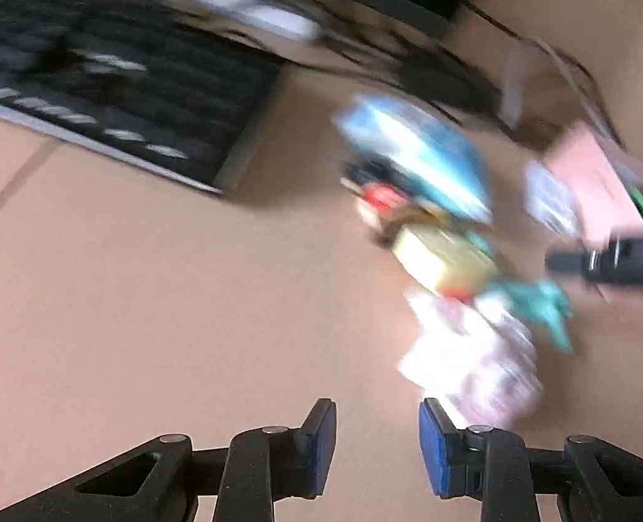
* **point 635,269 depth estimate (cm):** 18.2
* **point 145,88 depth value (cm):** 24.5
* **nearer item, point 290,178 vs point 136,205:** point 136,205
* **closer to camera (point 330,219 vs point 505,9):** point 330,219
* **sensor-to-point 466,2 distance (cm):** 30.2
